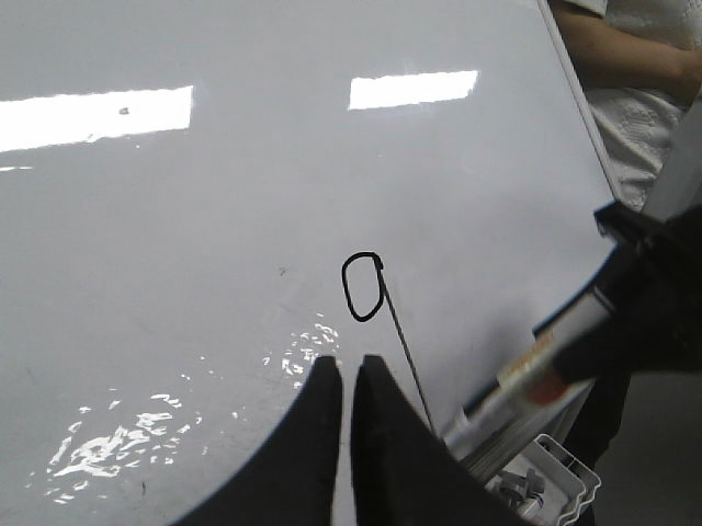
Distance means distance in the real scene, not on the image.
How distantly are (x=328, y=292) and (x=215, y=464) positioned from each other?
106 millimetres

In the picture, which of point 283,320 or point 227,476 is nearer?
point 227,476

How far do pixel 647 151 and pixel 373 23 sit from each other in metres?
0.71

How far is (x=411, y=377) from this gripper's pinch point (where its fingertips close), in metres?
0.22

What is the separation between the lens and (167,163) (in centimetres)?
26.1

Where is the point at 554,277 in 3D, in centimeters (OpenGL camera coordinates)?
(17.1, -3.1, -45.8)

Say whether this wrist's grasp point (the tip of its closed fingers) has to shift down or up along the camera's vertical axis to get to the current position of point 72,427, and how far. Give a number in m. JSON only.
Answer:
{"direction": "down", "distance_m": 0.039}

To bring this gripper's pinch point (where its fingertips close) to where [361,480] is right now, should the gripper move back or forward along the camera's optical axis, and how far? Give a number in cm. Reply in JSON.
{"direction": "back", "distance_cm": 2.3}

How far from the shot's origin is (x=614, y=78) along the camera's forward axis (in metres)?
0.86

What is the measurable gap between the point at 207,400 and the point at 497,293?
0.780 ft

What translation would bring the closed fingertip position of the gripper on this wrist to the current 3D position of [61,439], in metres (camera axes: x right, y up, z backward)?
(-0.110, -0.043, -0.092)

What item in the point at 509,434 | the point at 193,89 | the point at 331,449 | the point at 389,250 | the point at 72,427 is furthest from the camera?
the point at 509,434

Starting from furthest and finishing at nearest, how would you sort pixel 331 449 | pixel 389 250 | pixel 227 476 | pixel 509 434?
pixel 509 434, pixel 389 250, pixel 227 476, pixel 331 449

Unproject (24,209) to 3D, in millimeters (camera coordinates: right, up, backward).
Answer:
(-130, 13, -218)

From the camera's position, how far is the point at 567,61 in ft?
1.94

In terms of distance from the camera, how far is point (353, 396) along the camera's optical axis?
0.10m

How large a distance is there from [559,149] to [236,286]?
376 mm

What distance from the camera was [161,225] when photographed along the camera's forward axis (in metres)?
0.25

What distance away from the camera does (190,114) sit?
274 millimetres

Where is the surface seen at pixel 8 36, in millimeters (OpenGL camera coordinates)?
(-142, 85, -226)

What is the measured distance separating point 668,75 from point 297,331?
828 millimetres

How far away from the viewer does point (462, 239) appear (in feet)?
1.29

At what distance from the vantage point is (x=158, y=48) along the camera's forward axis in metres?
0.27

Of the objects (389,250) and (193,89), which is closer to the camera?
(193,89)

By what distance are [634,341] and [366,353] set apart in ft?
0.47

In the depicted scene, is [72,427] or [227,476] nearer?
[72,427]

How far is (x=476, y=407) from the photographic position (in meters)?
0.33
